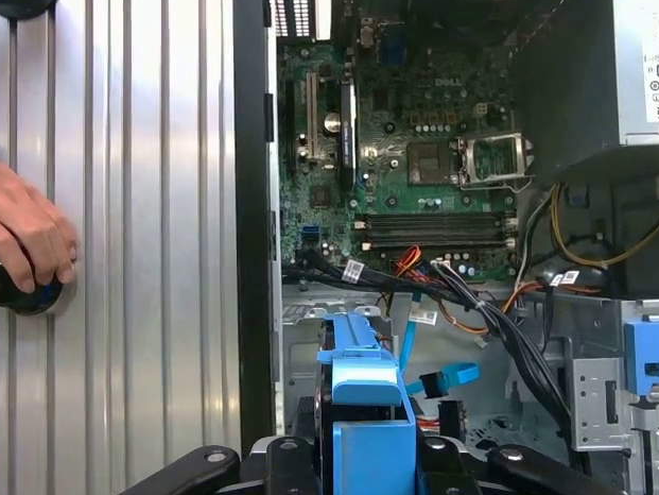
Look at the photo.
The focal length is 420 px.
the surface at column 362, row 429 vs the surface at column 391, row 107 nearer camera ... The surface at column 362, row 429.
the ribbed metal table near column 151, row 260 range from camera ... 0.433 meters.
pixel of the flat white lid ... Flat white lid not found.
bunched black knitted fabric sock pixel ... Not visible.
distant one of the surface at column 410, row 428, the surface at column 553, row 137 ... The surface at column 553, row 137.
